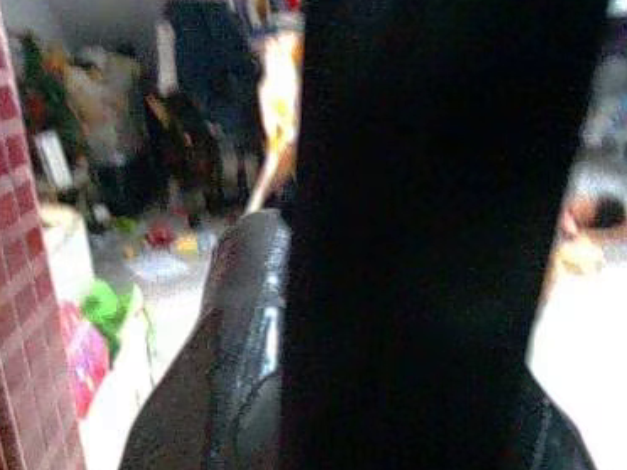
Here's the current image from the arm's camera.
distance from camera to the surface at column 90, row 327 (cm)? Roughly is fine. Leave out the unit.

110

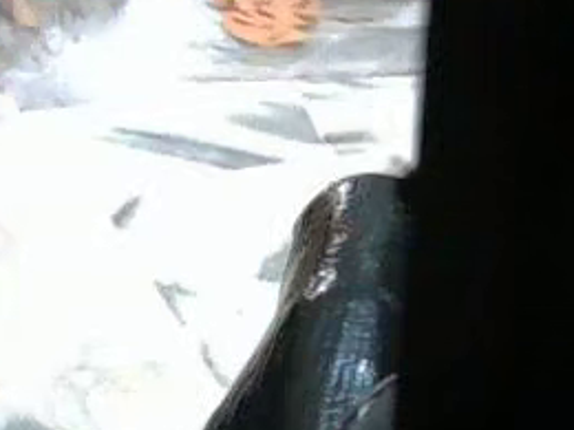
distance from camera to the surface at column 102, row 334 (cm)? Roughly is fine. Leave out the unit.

127

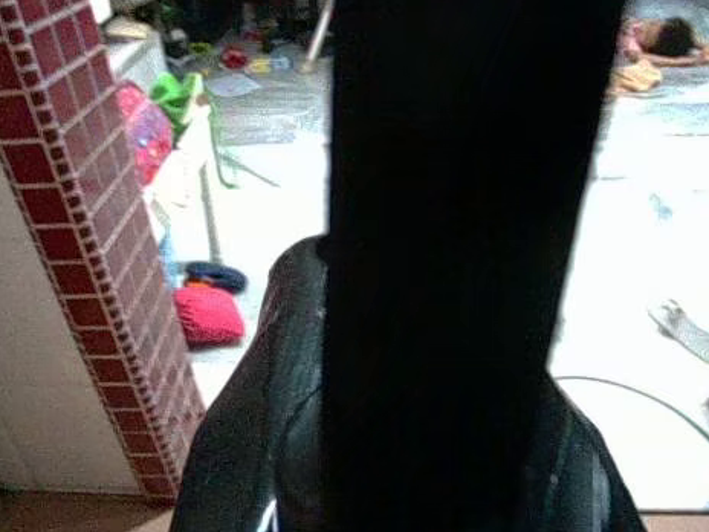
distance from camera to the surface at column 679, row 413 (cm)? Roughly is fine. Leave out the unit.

105

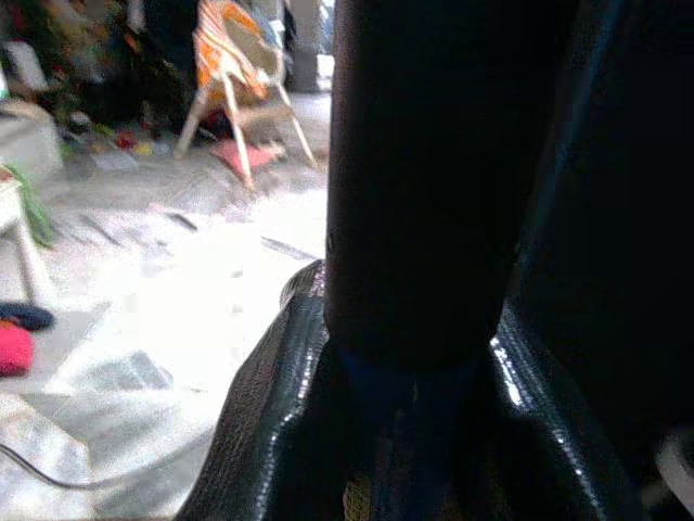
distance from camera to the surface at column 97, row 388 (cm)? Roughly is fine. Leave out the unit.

109

